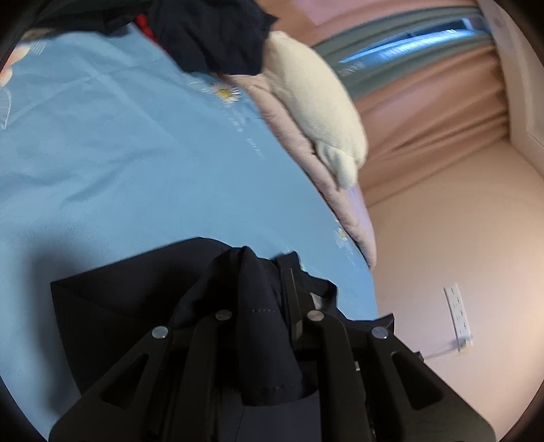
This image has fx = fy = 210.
Give a pixel on a light blue bedsheet, and its distance along the optical axis in mm. It may not be in the frame, in which case answer "n/a". x=119, y=153, 154 mm
Locate the white pillow and estimate the distance from the camera (mm). It may not be in the frame, in which case answer "n/a". x=317, y=102, 488 mm
What's the distance from my viewpoint to the point at x=92, y=277? Tell me briefly. 107 mm, roughly.
Estimate depth: the point at x=172, y=346. Tell me briefly. 64 mm.
Locate a pink quilt and estimate the distance from the camera (mm). It may not be in the frame, in which case answer "n/a". x=344, y=204, 735 mm
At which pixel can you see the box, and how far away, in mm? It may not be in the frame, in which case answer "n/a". n/a
